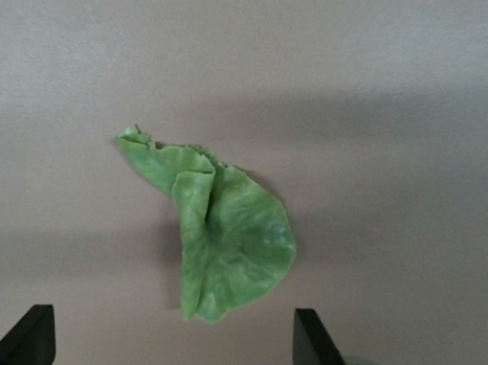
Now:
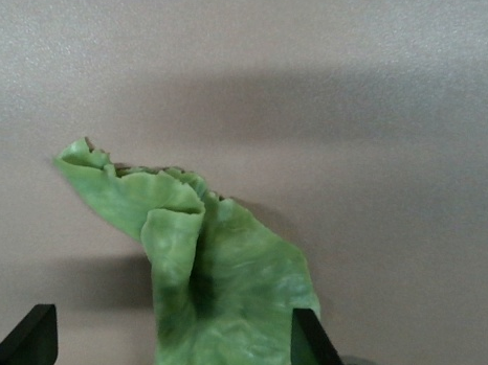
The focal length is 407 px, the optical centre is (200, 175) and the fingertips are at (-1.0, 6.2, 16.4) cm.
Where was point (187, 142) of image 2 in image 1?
[204, 127]
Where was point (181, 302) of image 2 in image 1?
[199, 235]
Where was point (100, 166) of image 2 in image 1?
[145, 143]
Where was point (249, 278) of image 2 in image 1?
[246, 222]
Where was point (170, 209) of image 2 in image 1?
[192, 171]
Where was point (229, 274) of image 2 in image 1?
[232, 217]
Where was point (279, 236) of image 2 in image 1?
[265, 190]
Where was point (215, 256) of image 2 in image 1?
[222, 204]
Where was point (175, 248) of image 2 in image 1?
[196, 196]
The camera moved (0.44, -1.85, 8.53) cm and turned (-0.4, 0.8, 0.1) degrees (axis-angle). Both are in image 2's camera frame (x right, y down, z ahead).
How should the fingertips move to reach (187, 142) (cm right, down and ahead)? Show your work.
In image 1: (204, 127)
Lens distortion: small
With the camera's turn undone = (204, 127) rotated by (0.4, -0.8, -0.1) degrees = (198, 124)
Disparity in y = 124 - 142 = -18 px
Pixels from centre = 124 - 175 = -51 px
Depth = (focal length * move down - pixels from centre * move ahead) / disparity = (407 * (-1.85) - (-51) * 8.53) / (-18) = (-752.95 - (-435.03)) / (-18) = -317.92 / (-18) = 17.7 cm
Right of the camera = (x - centre x) * depth / focal length = (187 - 200) * 17.7 / 407 = -0.6 cm
Down from the camera = (y - centre y) * depth / focal length = (142 - 175) * 17.7 / 407 = -1.4 cm
Offset = (right, down, depth) - fingertips = (-0.6, -1.4, 17.7) - (-1.0, 6.2, 16.4) = (0.4, -7.6, 1.3) cm
If I closed now, would that point be between the fingertips? no
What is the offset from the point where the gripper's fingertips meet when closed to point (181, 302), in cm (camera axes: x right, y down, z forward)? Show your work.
In image 1: (199, 235)
Lens distortion: small
With the camera's turn undone = (199, 235) rotated by (0.4, -0.8, -0.1) degrees = (193, 232)
Disparity in y = 232 - 302 = -70 px
Pixels from centre = 232 - 175 = 57 px
Depth = (focal length * move down - pixels from centre * move ahead) / disparity = (407 * (-1.85) - 57 * 8.53) / (-70) = (-752.95 - 486.21) / (-70) = -1239.16 / (-70) = 17.7 cm
Right of the camera = (x - centre x) * depth / focal length = (181 - 200) * 17.7 / 407 = -0.8 cm
Down from the camera = (y - centre y) * depth / focal length = (302 - 175) * 17.7 / 407 = 5.5 cm
Offset = (right, down, depth) - fingertips = (-0.8, 5.5, 17.7) - (-1.0, 6.2, 16.4) = (0.2, -0.7, 1.3) cm
If I closed now, would that point be between the fingertips? maybe
